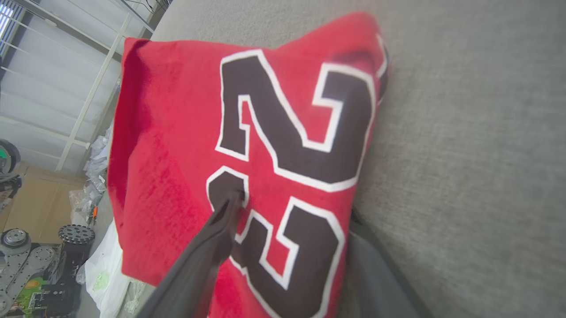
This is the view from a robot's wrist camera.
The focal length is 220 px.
Which one is farther, camera-wise: the point at x=88, y=216 or the point at x=395, y=162?
Answer: point at x=88, y=216
closer to camera: the point at x=406, y=175 or the point at x=382, y=23?
Answer: point at x=406, y=175
Determine the distance from the point at x=382, y=23 to the point at x=405, y=100. (in cm)
Answer: 4.6
I want to know how far the point at x=468, y=252 is from the camera. (in cm)
Answer: 6.1
From this vantage point, how far off is the point at x=405, y=100, in cm?
Answer: 8.4
What is the distance between the camera and the point at x=286, y=18, in cm?
Answer: 15.6
What distance separates the point at x=88, y=216 from the point at x=468, y=252, in cm?
Answer: 194.3
need distance the point at x=395, y=162 to the point at x=406, y=175
(in cm)
Answer: 0.6
